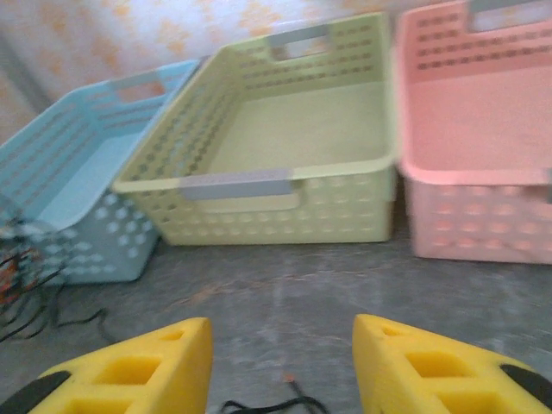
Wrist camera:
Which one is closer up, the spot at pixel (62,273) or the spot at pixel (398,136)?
spot at pixel (398,136)
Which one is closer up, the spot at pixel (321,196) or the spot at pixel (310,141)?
spot at pixel (321,196)
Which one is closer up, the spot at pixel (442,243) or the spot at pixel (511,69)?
spot at pixel (442,243)
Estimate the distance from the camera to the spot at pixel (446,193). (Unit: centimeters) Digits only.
18.1
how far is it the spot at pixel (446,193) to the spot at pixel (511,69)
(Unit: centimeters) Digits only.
28.9
